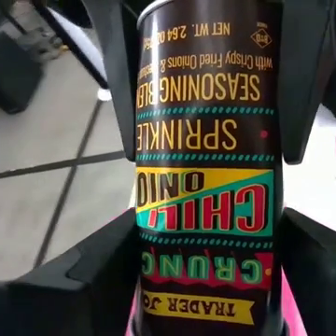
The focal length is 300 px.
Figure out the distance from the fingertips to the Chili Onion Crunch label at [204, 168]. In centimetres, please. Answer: That's about 4.0cm.
